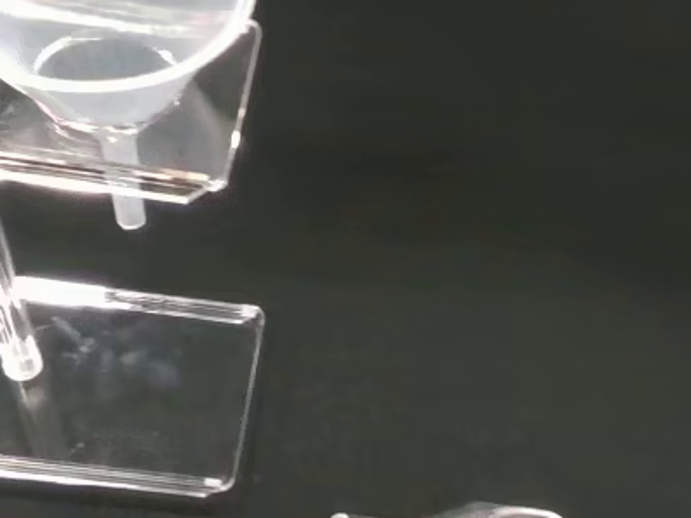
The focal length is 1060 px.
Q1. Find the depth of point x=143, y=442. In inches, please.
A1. Looks like 18.3in.

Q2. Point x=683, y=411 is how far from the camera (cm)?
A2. It's roughly 49.5cm from the lens.

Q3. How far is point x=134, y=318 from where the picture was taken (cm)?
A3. Somewhere near 50.4cm.

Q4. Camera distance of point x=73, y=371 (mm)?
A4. Looks like 484mm.

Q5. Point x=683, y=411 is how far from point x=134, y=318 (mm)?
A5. Close to 262mm.

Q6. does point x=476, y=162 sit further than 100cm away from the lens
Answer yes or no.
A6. no

